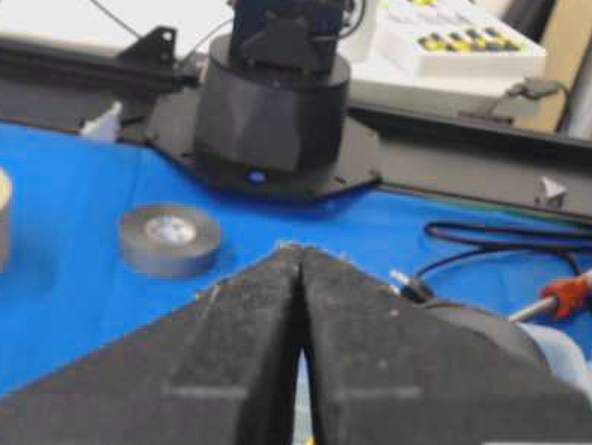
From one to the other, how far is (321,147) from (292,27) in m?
0.10

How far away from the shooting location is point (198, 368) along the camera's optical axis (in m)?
0.10

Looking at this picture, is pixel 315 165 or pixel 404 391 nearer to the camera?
pixel 404 391

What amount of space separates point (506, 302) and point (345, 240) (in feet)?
0.42

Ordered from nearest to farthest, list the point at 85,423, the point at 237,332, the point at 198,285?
the point at 85,423 < the point at 237,332 < the point at 198,285

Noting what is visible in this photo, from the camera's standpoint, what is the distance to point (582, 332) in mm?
659

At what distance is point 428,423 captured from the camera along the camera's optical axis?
0.08 metres

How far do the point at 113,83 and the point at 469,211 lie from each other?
38.0 centimetres

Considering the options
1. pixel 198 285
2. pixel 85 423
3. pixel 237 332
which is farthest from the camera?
pixel 198 285

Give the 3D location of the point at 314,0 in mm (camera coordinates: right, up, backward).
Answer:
(13, 157, -698)

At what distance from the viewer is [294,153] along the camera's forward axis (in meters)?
0.76

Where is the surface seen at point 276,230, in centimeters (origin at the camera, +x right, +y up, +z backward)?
(-1.5, -0.6, -73.4)

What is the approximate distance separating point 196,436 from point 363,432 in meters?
0.01

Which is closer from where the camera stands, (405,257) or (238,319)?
(238,319)

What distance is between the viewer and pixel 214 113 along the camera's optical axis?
768 millimetres

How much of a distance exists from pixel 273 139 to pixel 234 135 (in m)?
0.03

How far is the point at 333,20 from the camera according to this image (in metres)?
0.71

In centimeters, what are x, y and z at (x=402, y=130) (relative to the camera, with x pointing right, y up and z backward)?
(10.2, 8.7, -93.0)

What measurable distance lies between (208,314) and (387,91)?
3.098ft

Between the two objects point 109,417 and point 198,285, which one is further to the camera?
point 198,285

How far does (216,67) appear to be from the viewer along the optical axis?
29.39 inches

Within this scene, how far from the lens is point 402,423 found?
8.4 centimetres

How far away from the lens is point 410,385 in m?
0.09
